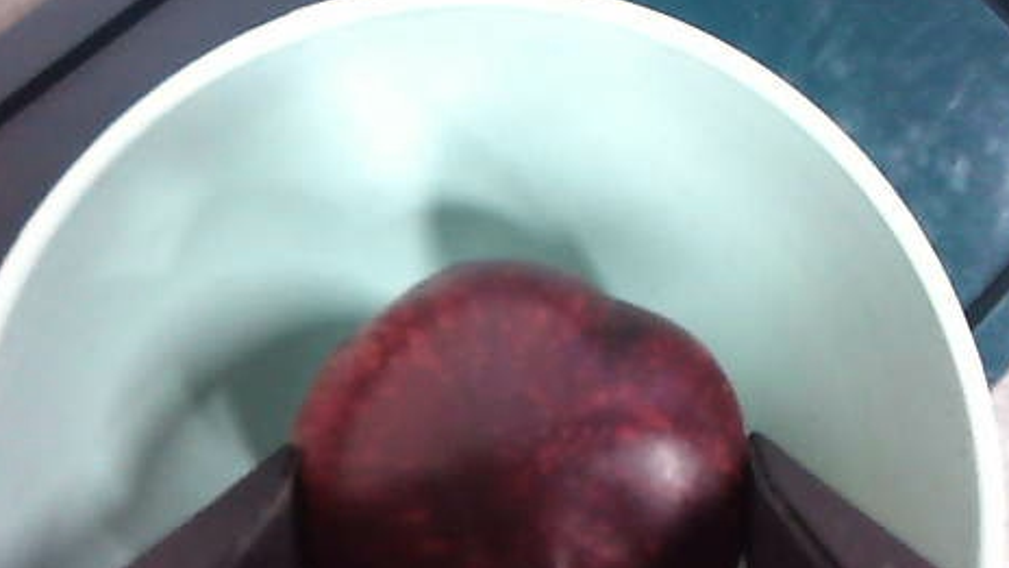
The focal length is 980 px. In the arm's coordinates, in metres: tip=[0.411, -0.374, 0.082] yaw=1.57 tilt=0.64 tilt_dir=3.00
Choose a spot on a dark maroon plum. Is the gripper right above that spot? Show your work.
Dark maroon plum: pixel (525, 560)
Spot straight below the gripper: (535, 469)
Offset right in the image ~ -0.004 m
Offset up in the image ~ -0.010 m
Image right, in the arm's axes = (cos(yaw), sin(yaw)) = (cos(1.57), sin(1.57)) = (0.001, 1.000)
Image up, in the arm's axes = (-sin(yaw), cos(yaw)) = (-1.000, 0.001)
Move = offset right * image right + offset up * image up = -0.004 * (0.001, 1.000) + (-0.010) * (-1.000, 0.001) = (0.010, -0.004) m
Target = tip + move = (0.411, -0.374) + (0.010, -0.004) = (0.421, -0.378) m
Distance to move = sqrt(0.010**2 + (-0.004)**2) = 0.011 m
Lined up (within 0.02 m)? 0.011 < 0.02, so yes
